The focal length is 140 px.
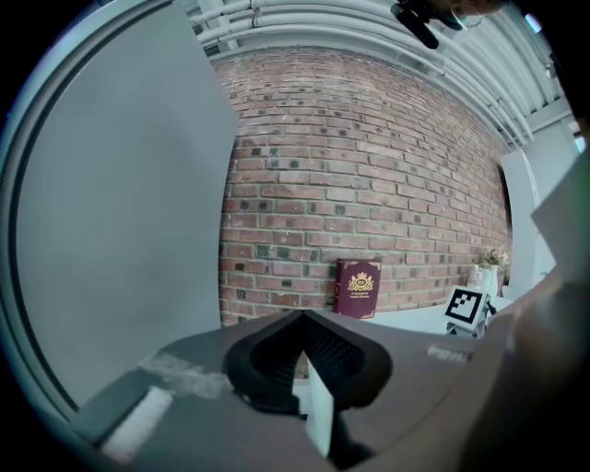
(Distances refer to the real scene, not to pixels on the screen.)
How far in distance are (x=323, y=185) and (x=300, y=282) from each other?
37.1 cm

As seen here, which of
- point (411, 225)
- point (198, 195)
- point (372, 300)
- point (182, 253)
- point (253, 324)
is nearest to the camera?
point (253, 324)

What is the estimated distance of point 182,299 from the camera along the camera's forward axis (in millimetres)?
262

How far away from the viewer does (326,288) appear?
49.2cm

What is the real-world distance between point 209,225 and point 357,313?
0.570 meters

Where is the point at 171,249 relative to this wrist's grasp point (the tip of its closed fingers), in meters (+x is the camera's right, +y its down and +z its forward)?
(-0.274, -0.029, 0.123)

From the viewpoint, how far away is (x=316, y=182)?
499 mm

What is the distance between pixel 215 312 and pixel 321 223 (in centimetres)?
48.9

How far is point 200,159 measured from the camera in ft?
0.953

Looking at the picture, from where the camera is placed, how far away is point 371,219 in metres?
0.495

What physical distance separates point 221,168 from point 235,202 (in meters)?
0.142

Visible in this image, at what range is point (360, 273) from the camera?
442mm

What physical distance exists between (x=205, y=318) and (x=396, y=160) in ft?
3.083

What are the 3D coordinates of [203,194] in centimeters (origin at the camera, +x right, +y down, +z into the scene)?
(-25.8, -12.0, 32.9)

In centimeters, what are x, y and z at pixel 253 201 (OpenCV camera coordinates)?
(-16.6, -13.8, 50.6)

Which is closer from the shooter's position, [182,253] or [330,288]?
[182,253]

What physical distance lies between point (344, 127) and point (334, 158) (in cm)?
17.7

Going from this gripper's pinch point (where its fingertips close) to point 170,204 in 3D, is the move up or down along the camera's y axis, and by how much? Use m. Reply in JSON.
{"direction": "up", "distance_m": 0.122}

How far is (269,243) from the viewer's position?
1.645 ft

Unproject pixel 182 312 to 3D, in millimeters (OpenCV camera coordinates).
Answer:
(-277, 179, 252)

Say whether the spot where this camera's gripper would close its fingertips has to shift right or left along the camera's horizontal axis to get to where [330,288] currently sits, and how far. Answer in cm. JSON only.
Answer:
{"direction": "right", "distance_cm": 11.4}

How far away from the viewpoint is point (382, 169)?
1.621 feet

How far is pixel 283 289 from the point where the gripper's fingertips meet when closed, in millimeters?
415

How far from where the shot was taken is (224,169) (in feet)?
1.370

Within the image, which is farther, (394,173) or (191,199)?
(394,173)

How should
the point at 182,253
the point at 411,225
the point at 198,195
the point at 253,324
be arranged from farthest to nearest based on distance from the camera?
the point at 411,225 → the point at 198,195 → the point at 182,253 → the point at 253,324

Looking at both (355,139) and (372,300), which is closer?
(372,300)
